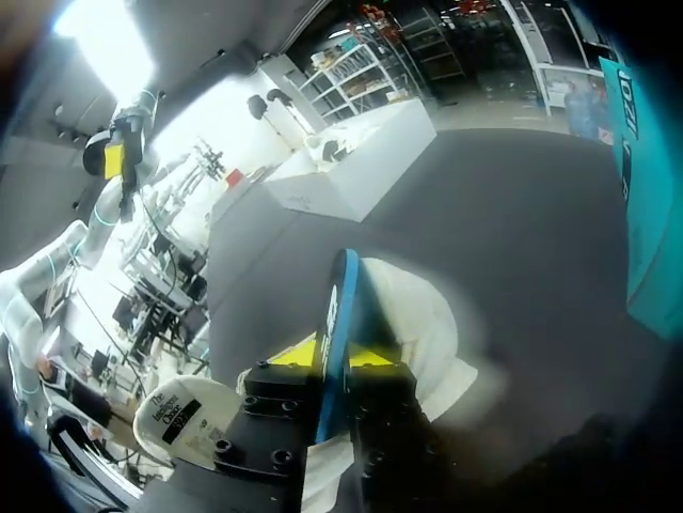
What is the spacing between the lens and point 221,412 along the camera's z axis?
0.107 metres

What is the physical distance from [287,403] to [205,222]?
422.6cm

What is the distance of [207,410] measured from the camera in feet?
0.333

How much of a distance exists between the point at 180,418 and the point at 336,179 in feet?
1.069

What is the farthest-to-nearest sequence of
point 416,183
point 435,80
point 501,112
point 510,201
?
1. point 435,80
2. point 501,112
3. point 416,183
4. point 510,201

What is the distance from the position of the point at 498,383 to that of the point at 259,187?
1344mm

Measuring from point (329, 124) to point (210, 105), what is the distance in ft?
8.792

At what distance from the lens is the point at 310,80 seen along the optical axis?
3.482 m

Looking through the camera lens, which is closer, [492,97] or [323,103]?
[492,97]

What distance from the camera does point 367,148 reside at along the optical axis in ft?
1.060

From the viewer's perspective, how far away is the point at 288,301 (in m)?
0.334

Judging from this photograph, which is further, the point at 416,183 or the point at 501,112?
the point at 501,112

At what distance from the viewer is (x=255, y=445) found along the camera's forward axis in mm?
47

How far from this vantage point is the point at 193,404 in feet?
0.319

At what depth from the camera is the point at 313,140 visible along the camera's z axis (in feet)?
1.945

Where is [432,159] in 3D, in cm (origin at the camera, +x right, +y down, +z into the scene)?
(17.6, -17.8, 34.9)

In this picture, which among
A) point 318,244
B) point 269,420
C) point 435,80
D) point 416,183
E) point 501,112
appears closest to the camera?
point 269,420

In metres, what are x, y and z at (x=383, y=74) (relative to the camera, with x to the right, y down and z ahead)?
(0.737, -2.778, 2.487)

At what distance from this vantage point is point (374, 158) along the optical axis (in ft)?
1.102

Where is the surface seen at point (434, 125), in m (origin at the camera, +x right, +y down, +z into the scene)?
(1.279, -1.703, 2.303)

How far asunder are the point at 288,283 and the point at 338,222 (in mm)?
137

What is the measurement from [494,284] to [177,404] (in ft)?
0.845

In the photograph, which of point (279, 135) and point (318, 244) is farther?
point (279, 135)
